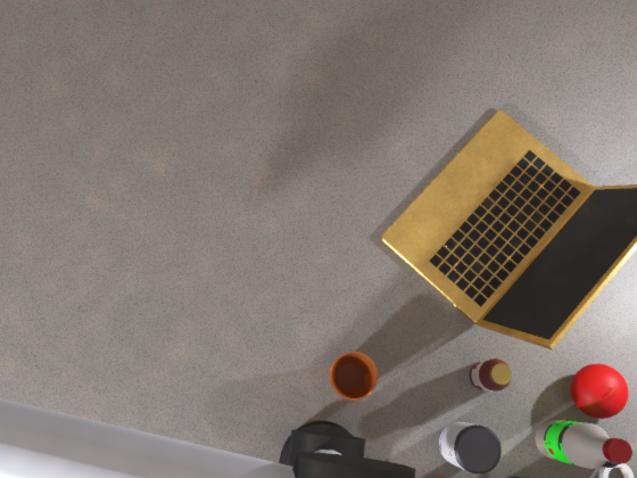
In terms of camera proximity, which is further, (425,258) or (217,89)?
(217,89)

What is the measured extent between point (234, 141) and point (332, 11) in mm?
299

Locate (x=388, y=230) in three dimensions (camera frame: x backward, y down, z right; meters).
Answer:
(-1.121, -0.014, 0.115)

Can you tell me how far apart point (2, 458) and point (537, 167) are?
36.13 inches

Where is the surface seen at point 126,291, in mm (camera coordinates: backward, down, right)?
(-1104, 86, -311)

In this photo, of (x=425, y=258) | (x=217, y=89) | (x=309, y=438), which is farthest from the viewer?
(x=217, y=89)

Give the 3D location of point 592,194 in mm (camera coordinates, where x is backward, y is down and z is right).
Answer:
(-1129, -75, 456)

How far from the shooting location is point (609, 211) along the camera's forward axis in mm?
1050

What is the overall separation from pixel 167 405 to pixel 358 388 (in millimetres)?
301

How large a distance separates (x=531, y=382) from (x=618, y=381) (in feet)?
0.423

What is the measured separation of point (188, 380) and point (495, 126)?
66.4 cm

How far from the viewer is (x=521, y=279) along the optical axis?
3.566ft

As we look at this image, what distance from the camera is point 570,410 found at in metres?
1.072

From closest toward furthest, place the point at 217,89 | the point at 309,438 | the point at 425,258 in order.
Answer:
the point at 309,438
the point at 425,258
the point at 217,89

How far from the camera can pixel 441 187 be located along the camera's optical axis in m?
1.139

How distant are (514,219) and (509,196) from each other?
40mm

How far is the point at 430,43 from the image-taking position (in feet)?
3.975

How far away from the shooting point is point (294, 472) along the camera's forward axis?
532mm

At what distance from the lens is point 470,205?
1133 millimetres

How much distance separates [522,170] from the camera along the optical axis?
3.767 feet

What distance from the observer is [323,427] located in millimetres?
1027
